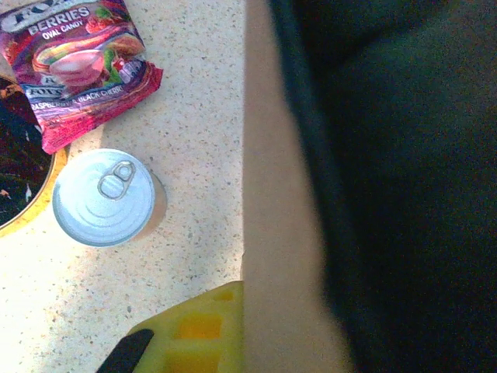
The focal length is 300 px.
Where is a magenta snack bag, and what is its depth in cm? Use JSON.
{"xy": [73, 52], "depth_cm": 26.8}
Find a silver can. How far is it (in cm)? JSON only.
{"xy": [107, 201], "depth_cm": 22.8}
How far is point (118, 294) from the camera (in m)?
0.27
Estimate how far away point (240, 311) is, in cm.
6.9
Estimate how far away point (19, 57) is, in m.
0.26
